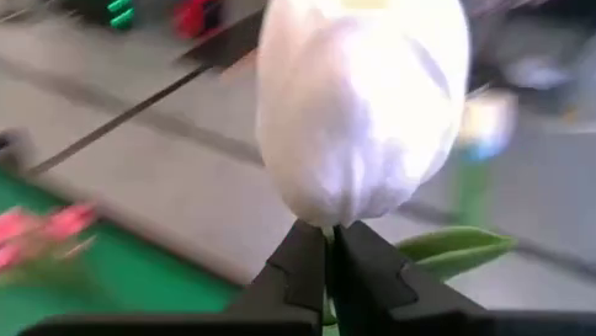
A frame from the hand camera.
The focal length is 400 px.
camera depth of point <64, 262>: 0.47 metres
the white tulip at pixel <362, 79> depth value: 0.08 metres
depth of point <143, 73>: 2.65 metres
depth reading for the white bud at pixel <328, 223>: 0.09 metres
